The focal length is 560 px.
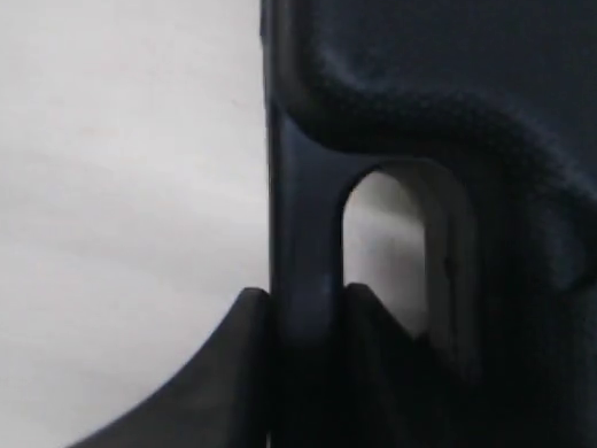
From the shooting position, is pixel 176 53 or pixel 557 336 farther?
pixel 176 53

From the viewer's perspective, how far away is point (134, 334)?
21.8 centimetres

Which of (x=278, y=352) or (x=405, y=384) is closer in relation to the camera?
(x=405, y=384)

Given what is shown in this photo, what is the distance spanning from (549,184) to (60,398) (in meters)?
0.193

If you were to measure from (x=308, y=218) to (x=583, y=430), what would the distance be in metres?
0.062

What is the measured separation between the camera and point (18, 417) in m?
0.222

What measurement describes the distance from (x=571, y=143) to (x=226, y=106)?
0.149 metres

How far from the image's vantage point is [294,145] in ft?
0.345

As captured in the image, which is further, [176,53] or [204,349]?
[176,53]

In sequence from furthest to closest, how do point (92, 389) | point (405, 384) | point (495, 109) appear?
point (92, 389)
point (495, 109)
point (405, 384)

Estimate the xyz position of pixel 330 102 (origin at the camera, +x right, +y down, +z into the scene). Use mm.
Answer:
(6, -22, 102)

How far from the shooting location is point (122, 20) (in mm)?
243

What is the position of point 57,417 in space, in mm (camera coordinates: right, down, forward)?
(-92, 73, 219)

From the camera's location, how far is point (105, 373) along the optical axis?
21.7cm

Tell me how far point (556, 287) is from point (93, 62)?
209 mm

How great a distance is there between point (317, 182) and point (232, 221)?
0.381 feet

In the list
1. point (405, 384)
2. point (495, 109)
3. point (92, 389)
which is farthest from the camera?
point (92, 389)

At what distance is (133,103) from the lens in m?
0.235

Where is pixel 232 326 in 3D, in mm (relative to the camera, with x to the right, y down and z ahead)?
(-11, 18, 98)

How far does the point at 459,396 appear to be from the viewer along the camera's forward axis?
76mm

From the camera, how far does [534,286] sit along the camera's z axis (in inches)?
4.22

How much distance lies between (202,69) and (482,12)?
0.149m

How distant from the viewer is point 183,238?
22.0 cm
